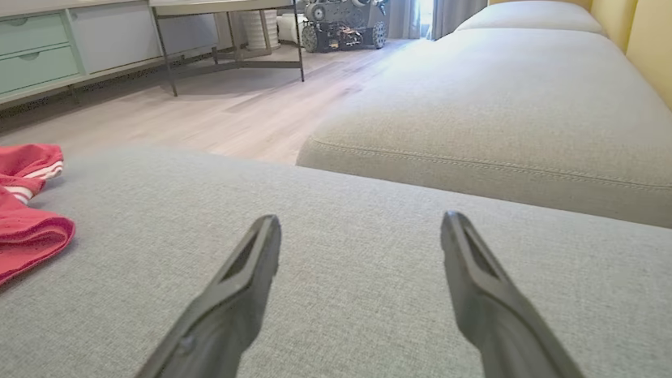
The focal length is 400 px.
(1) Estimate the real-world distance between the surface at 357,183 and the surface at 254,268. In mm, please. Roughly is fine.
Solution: The distance is about 290 mm.
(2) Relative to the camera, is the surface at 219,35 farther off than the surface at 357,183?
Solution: yep
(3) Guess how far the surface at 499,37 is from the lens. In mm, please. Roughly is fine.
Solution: It's roughly 1147 mm from the lens.
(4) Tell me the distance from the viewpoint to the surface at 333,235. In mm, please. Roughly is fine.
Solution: I'd estimate 287 mm.
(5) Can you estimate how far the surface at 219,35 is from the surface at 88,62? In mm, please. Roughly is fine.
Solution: About 1011 mm.
